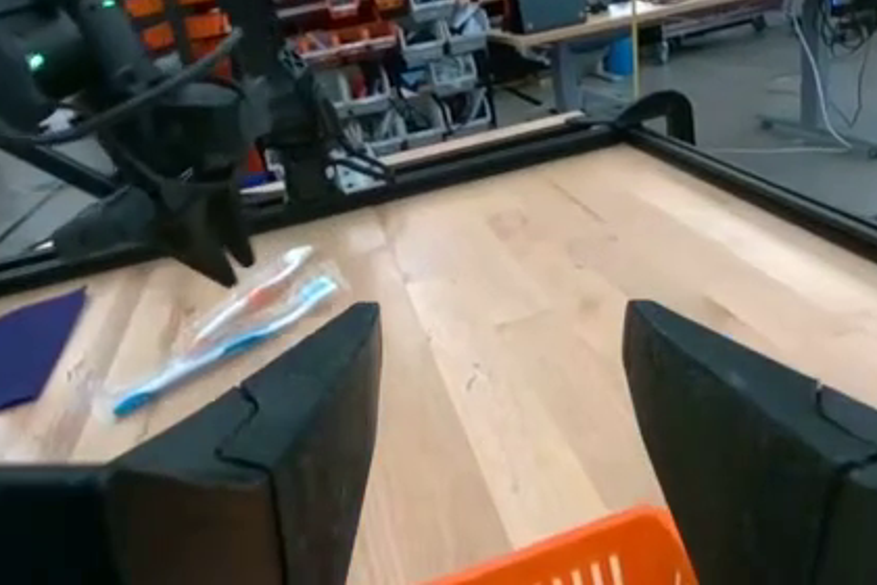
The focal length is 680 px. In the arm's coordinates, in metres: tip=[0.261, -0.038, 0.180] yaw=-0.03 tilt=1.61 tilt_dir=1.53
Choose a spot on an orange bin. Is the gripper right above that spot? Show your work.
Orange bin: at (625, 550)
Going straight down, the gripper lands: below the image
Gap right in the image ≈ 0.029 m
Gap up in the image ≈ 0.080 m
Image right, in the arm's axes = (cos(yaw), sin(yaw)) = (cos(-0.03), sin(-0.03)) = (1.000, -0.030)
Image up, in the arm's axes = (-sin(yaw), cos(yaw)) = (0.030, 1.000)
Move = gap right × image right + gap up × image up = 0.029 × (1.000, -0.030) + 0.080 × (0.030, 1.000) = (0.031, 0.079) m
Target = tip + move = (0.261, -0.038) + (0.031, 0.079) = (0.292, 0.041) m
Distance to move = √(0.031² + 0.079²) = 0.085 m
Lined up (within 0.02 m)? 0.085 ≥ 0.02, so no
